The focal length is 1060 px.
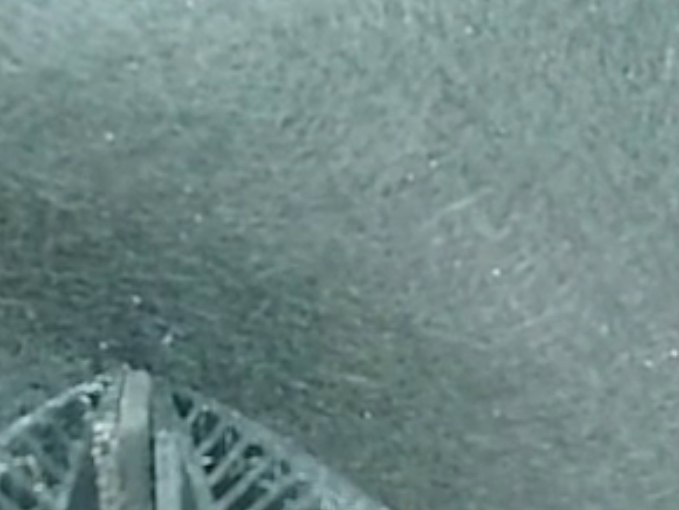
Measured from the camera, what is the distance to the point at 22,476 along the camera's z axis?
0.360 ft

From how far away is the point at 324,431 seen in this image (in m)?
0.15

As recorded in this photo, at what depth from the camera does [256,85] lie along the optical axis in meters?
0.14

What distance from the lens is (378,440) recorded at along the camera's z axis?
5.85 inches

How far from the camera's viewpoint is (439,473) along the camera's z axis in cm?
15.1

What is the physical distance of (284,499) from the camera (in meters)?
0.11

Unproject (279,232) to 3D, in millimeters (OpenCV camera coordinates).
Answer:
(-8, -3, 142)

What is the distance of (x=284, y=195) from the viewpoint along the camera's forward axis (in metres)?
0.14

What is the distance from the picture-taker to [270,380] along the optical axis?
14.5 cm

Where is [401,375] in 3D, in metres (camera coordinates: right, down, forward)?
(0.008, 0.016, 0.148)

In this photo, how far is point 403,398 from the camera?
14.9 cm
